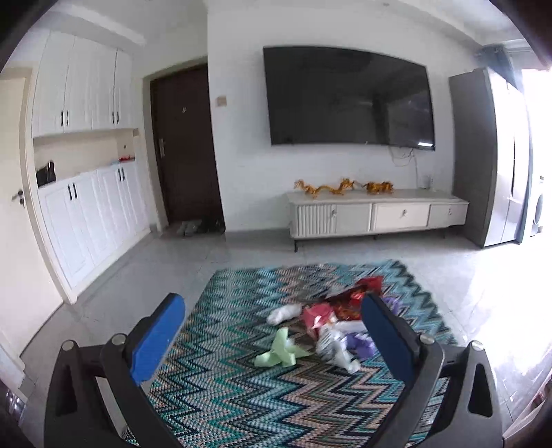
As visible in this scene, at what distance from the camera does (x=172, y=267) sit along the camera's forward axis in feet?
5.154

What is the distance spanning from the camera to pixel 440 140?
149.6cm

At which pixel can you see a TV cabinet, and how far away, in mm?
[375, 215], 1549 mm

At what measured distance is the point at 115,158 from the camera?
1904 mm

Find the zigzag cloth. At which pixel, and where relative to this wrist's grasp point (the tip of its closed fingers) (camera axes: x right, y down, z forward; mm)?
(241, 396), offset (-50, 230, 131)

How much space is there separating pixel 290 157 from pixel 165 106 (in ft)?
5.877

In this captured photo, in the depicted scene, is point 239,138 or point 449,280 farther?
point 239,138

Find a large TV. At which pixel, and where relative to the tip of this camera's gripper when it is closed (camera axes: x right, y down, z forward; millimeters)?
[348,100], offset (610, -1105, 1273)

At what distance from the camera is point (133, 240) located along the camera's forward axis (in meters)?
2.023

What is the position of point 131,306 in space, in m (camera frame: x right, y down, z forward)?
(-0.945, 0.500, 1.122)

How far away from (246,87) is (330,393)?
75.06 inches

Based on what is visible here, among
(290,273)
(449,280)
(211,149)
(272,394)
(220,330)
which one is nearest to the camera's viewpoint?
(272,394)

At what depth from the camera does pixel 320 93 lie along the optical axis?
1.392m

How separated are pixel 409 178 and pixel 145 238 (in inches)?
114.90

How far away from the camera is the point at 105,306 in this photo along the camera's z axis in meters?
1.104

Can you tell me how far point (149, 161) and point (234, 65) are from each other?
152.7cm

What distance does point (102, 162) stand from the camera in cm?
168.7

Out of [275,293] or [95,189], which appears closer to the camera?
[275,293]

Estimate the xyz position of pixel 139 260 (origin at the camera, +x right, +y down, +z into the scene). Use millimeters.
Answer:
(-1272, 269, 1715)

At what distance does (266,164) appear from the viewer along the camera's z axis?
168.3cm
